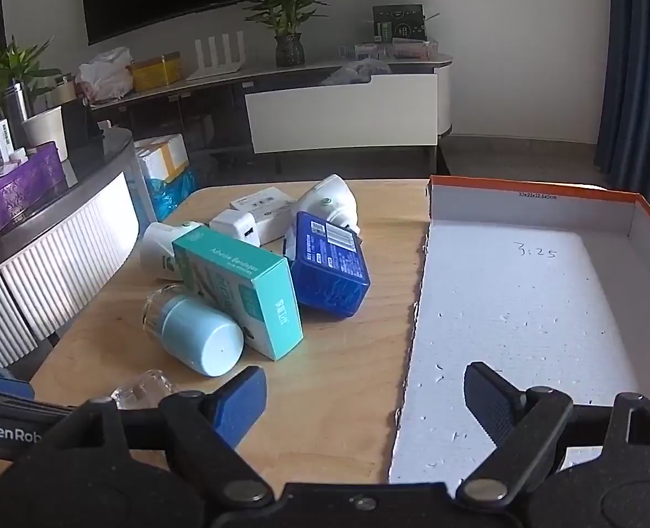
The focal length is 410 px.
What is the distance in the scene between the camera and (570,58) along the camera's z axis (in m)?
1.277

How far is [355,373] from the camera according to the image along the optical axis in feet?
0.848

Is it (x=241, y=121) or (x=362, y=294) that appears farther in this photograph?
(x=241, y=121)

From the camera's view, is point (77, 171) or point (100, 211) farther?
point (100, 211)

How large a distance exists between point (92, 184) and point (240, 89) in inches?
38.36

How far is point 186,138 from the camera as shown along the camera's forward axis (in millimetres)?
1469

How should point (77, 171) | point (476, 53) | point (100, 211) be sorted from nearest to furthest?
point (77, 171) → point (100, 211) → point (476, 53)

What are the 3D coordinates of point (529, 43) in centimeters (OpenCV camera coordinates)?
(77.9, -87.5, 129.9)

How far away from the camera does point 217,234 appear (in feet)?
0.952

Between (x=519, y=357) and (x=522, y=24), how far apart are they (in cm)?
154.9

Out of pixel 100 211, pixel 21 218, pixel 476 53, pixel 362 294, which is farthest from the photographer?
pixel 476 53

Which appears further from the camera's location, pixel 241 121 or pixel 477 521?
pixel 241 121

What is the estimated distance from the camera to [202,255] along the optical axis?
0.270 m

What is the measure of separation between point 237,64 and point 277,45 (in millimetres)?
256

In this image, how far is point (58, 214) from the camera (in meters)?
0.504

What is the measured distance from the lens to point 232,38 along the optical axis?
1477mm

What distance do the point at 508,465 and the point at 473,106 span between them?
171.0 centimetres

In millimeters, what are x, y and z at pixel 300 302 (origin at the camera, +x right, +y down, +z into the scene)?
(-17, 27, 293)

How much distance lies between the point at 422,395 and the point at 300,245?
5.29 inches

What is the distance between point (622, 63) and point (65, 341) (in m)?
1.702

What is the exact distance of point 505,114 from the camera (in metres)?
1.508

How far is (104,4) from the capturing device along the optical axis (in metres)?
1.403

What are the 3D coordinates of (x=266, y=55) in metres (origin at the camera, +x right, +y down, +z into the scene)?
(-0.250, -0.839, 1.503)
